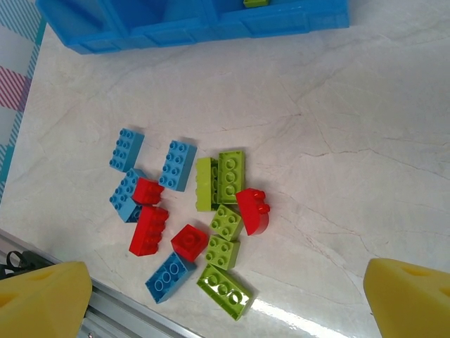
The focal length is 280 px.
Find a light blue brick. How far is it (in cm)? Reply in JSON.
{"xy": [129, 144], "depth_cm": 41.4}
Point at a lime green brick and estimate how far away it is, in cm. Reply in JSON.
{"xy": [219, 285], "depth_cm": 31.6}
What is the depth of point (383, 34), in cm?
28.8
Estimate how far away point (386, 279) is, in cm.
8.1
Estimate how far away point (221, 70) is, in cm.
37.9
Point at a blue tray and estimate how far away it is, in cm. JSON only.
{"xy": [91, 26], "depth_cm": 50.2}
